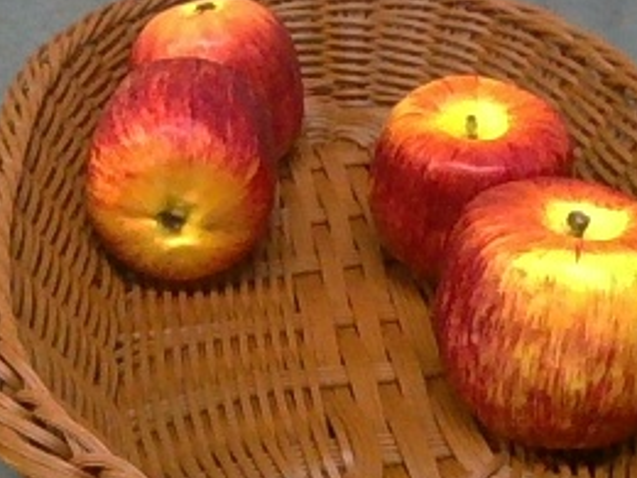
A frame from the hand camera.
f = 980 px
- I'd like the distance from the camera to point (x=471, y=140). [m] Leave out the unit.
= 0.314
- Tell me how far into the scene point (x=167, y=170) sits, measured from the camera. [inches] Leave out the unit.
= 12.0
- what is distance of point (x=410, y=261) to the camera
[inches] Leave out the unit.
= 13.3
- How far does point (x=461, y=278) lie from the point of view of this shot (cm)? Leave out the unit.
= 27.4
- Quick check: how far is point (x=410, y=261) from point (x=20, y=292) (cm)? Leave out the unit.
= 13.7
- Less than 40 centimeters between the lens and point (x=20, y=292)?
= yes
